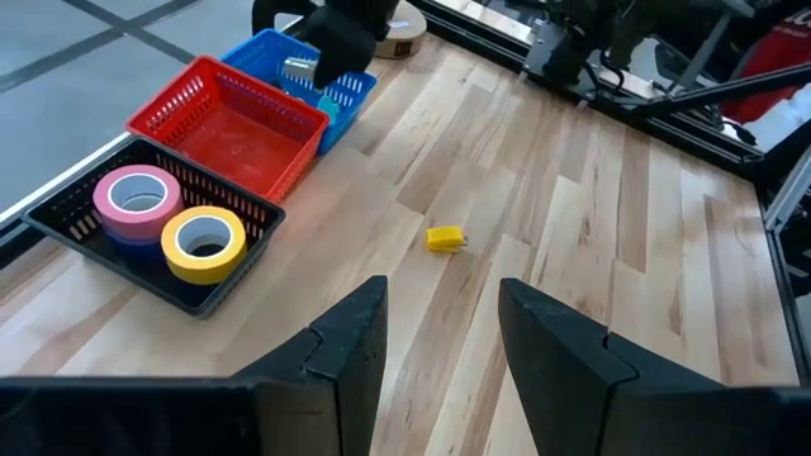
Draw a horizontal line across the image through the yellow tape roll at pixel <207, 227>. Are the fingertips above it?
No.

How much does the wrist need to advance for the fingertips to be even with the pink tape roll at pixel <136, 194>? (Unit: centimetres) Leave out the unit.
23.6

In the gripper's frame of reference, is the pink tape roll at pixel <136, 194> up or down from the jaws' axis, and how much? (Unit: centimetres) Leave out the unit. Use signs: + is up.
-3.2

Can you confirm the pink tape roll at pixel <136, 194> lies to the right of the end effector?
No.

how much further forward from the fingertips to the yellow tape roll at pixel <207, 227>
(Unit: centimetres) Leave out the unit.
21.8

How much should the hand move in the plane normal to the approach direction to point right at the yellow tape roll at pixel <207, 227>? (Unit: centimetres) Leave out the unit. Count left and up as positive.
+17.6, -5.5

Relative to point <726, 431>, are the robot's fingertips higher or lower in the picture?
Higher.

